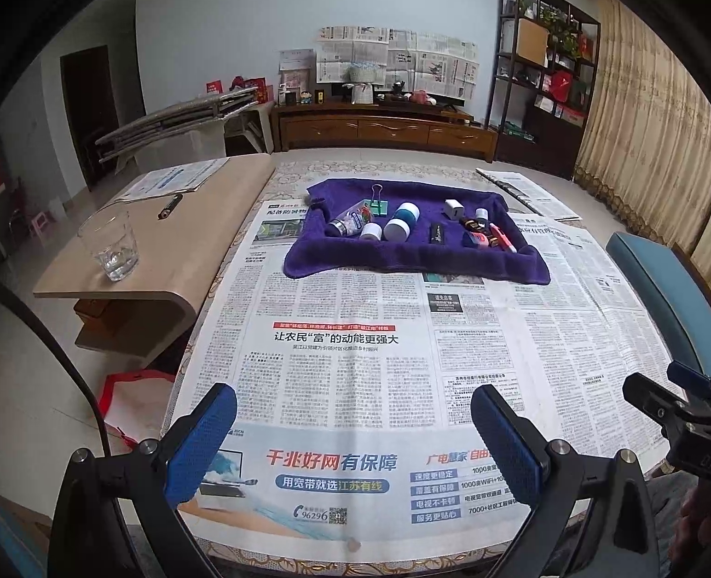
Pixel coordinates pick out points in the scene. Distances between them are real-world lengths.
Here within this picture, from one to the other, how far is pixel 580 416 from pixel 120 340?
720 millimetres

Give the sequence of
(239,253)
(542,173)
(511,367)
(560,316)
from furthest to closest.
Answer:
(542,173) → (239,253) → (560,316) → (511,367)

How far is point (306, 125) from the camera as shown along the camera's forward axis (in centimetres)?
188.7

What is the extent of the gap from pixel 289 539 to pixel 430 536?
111 mm

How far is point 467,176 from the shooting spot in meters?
0.651

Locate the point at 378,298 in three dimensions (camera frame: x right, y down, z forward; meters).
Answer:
(0.028, 0.011, 0.334)

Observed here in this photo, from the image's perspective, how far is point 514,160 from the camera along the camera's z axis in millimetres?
2097

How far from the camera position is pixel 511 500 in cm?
16.6

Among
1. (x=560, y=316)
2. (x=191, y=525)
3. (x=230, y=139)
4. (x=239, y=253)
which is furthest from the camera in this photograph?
(x=230, y=139)

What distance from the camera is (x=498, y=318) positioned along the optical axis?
12.45 inches

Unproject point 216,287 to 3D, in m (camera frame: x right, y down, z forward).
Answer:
(-0.186, -0.004, 0.346)

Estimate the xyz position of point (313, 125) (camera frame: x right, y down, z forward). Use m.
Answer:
(-0.319, -1.257, 1.892)

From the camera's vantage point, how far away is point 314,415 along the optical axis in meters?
0.232

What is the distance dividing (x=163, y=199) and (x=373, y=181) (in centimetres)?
41.9

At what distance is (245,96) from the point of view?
4.368ft

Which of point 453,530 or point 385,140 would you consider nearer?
point 453,530

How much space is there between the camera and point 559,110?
1677mm

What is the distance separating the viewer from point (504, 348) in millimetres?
284

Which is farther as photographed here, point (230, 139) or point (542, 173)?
point (542, 173)

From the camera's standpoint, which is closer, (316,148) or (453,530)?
(453,530)

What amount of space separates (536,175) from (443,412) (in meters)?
2.638

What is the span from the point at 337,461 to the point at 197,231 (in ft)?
1.176

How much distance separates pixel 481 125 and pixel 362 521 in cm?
272.8
